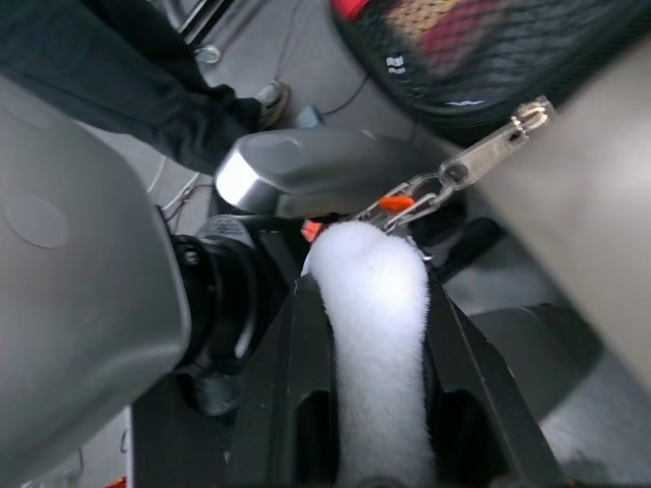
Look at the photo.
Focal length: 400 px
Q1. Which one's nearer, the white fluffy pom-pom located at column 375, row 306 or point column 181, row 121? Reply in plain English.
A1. The nearer one is the white fluffy pom-pom located at column 375, row 306.

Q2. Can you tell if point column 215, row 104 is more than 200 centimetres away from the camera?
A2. no

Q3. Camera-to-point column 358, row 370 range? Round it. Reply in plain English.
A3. Looks like 7 centimetres.

